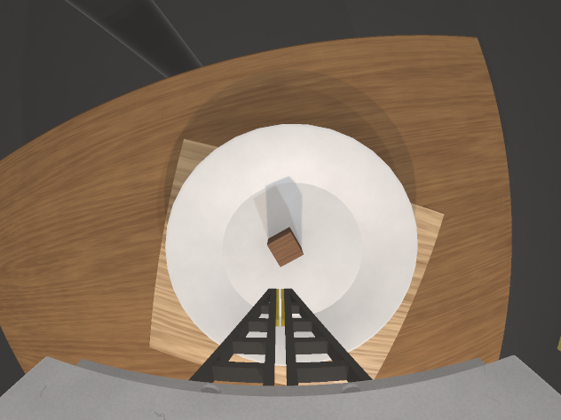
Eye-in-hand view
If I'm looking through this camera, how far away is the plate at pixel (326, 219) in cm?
24.1 centimetres.
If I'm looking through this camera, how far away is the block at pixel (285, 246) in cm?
22.2 centimetres.
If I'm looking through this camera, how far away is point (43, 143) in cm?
23.3 centimetres.
